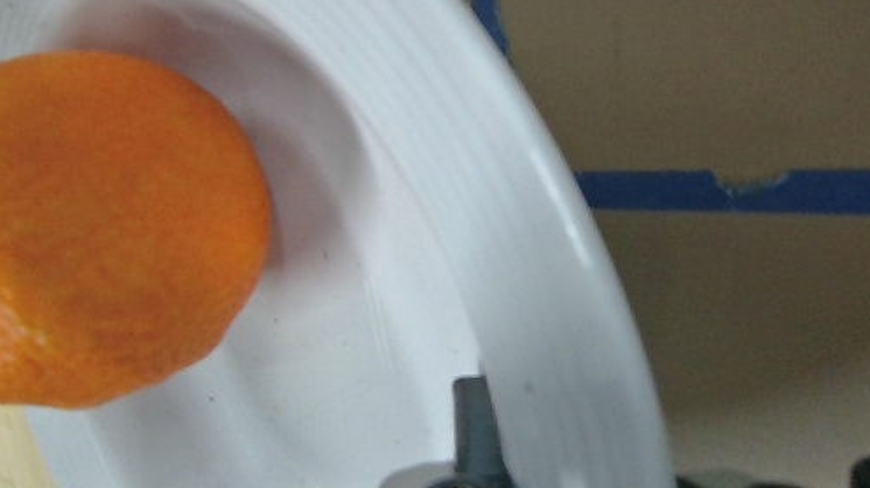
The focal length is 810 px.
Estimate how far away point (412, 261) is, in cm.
14.8
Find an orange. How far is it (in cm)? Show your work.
Location: (81, 207)
Edges: (80, 51), (80, 406)
Size in pixels = 406 - 51 = 355 px
Physical size ≈ 6.1 cm
Distance = focal length * physical size / size in pixels = 810 * 6.1 / 355 = 13.9 cm
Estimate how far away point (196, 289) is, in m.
0.139
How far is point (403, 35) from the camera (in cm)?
10.1
